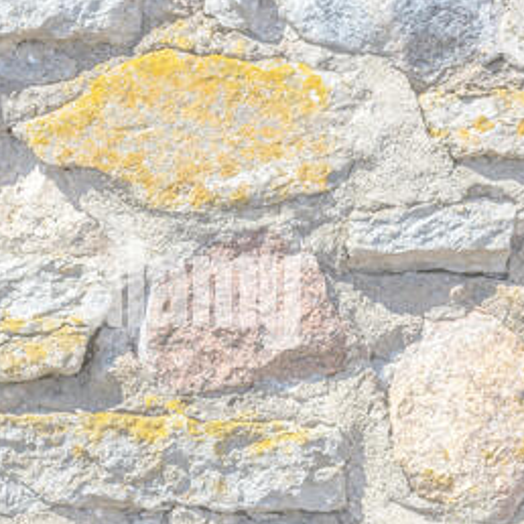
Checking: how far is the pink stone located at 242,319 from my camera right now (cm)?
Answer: 140.7 cm
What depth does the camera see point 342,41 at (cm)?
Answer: 140.0 cm
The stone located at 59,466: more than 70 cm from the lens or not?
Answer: yes
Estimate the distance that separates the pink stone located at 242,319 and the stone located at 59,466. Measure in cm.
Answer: 21.1 cm
